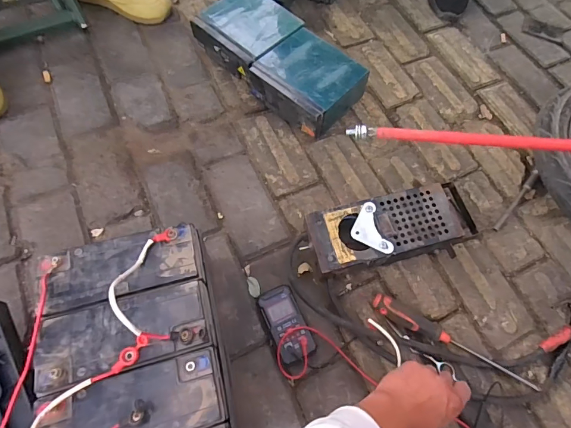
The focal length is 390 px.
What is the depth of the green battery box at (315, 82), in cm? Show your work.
Opposite edges: (269, 50), (346, 113)
Physical size ≈ 20.4 cm
Size in pixels = √((346 − 269)² + (113 − 50)²) = 99 px
Depth = focal length × physical size ÷ size in pixels = 390 × 20.4 ÷ 99 = 80.4 cm
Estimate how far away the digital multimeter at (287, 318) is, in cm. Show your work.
Opposite edges: (268, 290), (301, 360)
Physical size ≈ 11.9 cm
Size in pixels = √((301 − 268)² + (360 − 290)²) = 77 px
Depth = focal length × physical size ÷ size in pixels = 390 × 11.9 ÷ 77 = 60.3 cm
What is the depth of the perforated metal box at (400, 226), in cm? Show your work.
Opposite edges: (310, 246), (468, 211)
Physical size ≈ 28.1 cm
Size in pixels = √((468 − 310)² + (246 − 211)²) = 162 px
Depth = focal length × physical size ÷ size in pixels = 390 × 28.1 ÷ 162 = 67.6 cm
